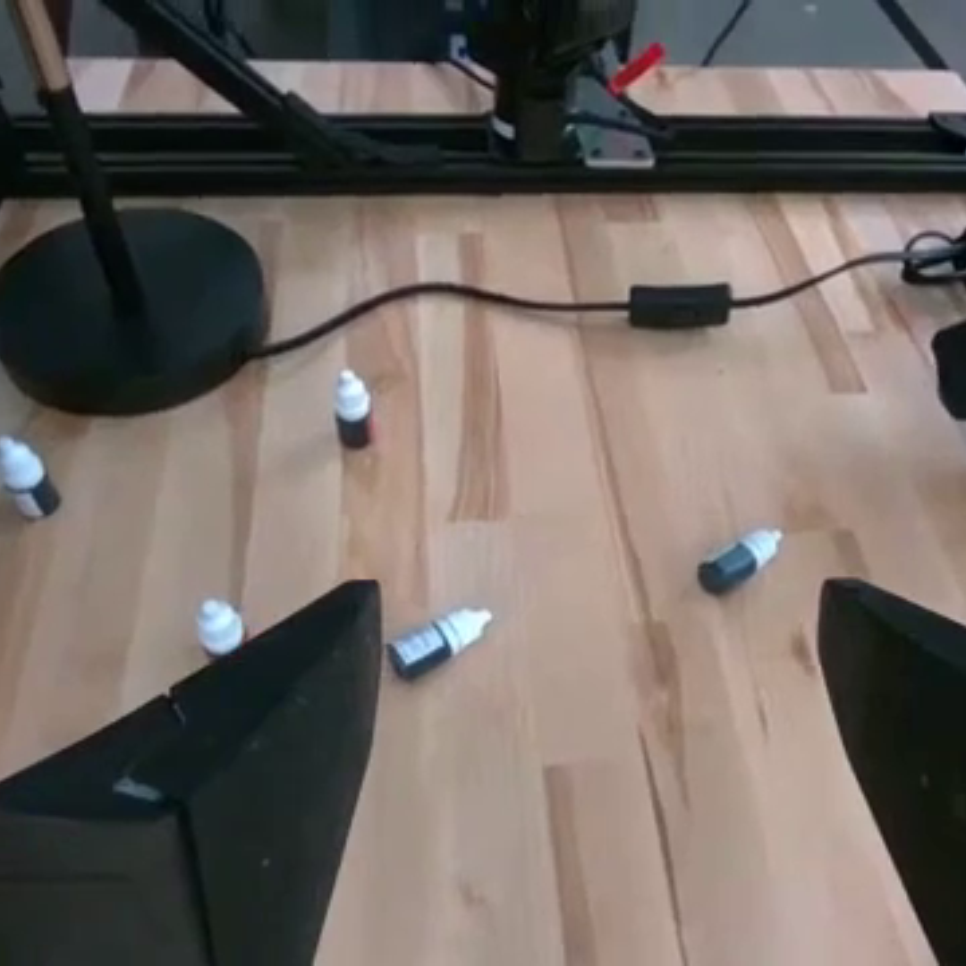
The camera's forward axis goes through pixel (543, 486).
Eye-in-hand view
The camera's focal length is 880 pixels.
What would the camera-frame (x right, y down, z forward) coordinates of the tiny bottle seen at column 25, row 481 be, in inches, if you shifted the origin to the gripper's fingertips?
[-9.8, -0.7, 11.7]
